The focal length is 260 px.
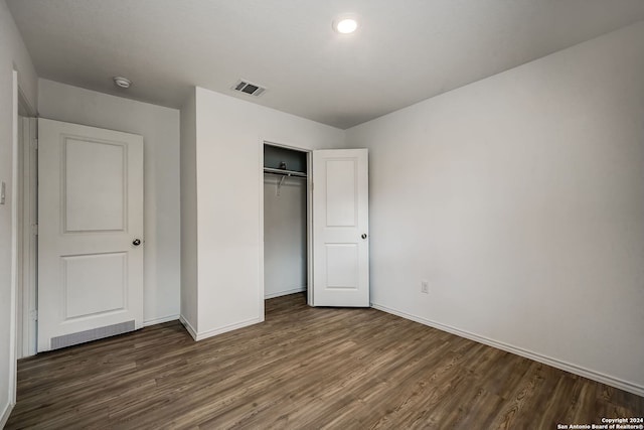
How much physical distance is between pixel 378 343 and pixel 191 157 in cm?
257

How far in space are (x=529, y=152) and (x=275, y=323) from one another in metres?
2.88

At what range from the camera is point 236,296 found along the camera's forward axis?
277cm

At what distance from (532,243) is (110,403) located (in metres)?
3.23

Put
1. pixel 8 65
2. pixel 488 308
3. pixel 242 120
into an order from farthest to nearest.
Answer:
pixel 242 120 → pixel 488 308 → pixel 8 65

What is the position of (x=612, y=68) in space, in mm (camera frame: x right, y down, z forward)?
(2002, -1006, 1821)

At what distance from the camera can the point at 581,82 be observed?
1.94 m

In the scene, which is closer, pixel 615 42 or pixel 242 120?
pixel 615 42

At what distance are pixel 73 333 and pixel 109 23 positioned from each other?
257cm

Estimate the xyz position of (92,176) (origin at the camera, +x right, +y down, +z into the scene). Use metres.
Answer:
(-2.18, -0.36, 2.50)

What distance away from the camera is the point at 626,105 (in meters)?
1.77

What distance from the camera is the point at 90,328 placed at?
8.08ft

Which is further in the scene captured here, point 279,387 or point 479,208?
point 479,208

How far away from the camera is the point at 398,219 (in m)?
3.12

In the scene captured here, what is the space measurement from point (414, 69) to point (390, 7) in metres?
0.79

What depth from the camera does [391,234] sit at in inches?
126

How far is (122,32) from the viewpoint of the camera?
1804 millimetres

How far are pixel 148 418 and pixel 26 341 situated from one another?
5.30ft

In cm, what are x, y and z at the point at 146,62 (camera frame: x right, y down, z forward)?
(-143, -124, 215)

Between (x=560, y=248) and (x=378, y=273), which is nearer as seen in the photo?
(x=560, y=248)

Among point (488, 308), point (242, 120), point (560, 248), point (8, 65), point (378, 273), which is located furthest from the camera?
point (378, 273)

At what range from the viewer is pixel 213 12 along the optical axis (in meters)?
1.64

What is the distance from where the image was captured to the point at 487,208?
2408 millimetres
